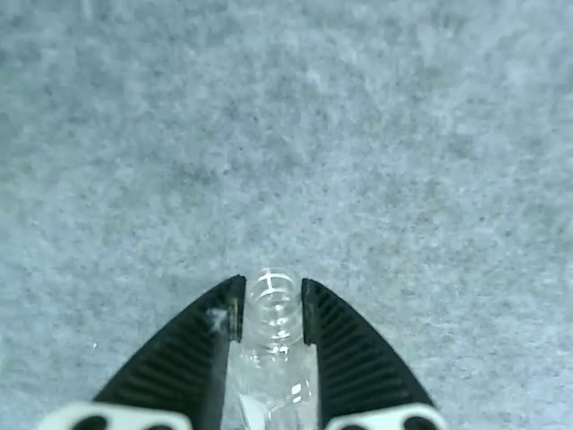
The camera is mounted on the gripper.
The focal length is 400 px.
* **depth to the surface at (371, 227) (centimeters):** 13.8
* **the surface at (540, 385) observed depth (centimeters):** 17.7
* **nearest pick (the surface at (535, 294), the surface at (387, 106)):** surface at (387, 106)
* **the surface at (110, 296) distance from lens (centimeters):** 17.2
